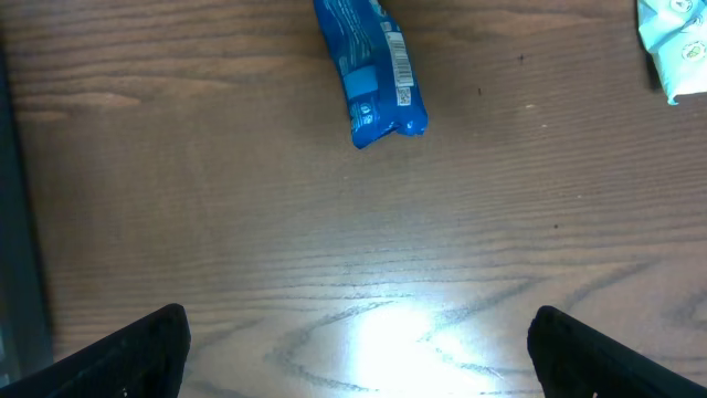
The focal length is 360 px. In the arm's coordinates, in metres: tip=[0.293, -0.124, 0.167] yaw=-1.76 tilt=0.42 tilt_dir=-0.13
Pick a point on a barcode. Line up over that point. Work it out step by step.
Barcode: at (396, 43)
Where the gripper would land: (361, 236)
Error right in the picture ~ 0.022 m
Error up in the picture ~ 0.131 m
Picture right, in the arm's axes = (cos(yaw), sin(yaw)) = (cos(-1.76), sin(-1.76)) = (-0.188, -0.982)
Picture up, in the arm's axes = (-sin(yaw), cos(yaw)) = (0.982, -0.188)
Move = error right * picture right + error up * picture up = 0.022 * (-0.188, -0.982) + 0.131 * (0.982, -0.188) = (0.125, -0.046) m
Target = tip + move = (0.293, -0.124) + (0.125, -0.046) = (0.418, -0.170) m
Length of the move = sqrt(0.125**2 + (-0.046)**2) = 0.133 m
Lined up before the move (within 0.02 m)? 0.133 >= 0.02, so no
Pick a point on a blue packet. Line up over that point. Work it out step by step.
Blue packet: at (365, 39)
Where the gripper would land: (361, 236)
Error right in the picture ~ 0.002 m
Error up in the picture ~ 0.134 m
Picture right, in the arm's axes = (cos(yaw), sin(yaw)) = (cos(-1.76), sin(-1.76)) = (-0.188, -0.982)
Picture up, in the arm's axes = (-sin(yaw), cos(yaw)) = (0.982, -0.188)
Move = error right * picture right + error up * picture up = 0.002 * (-0.188, -0.982) + 0.134 * (0.982, -0.188) = (0.131, -0.027) m
Target = tip + move = (0.293, -0.124) + (0.131, -0.027) = (0.424, -0.151) m
Length of the move = sqrt(0.131**2 + (-0.027)**2) = 0.134 m
Lined up before the move (within 0.02 m)? 0.134 >= 0.02, so no
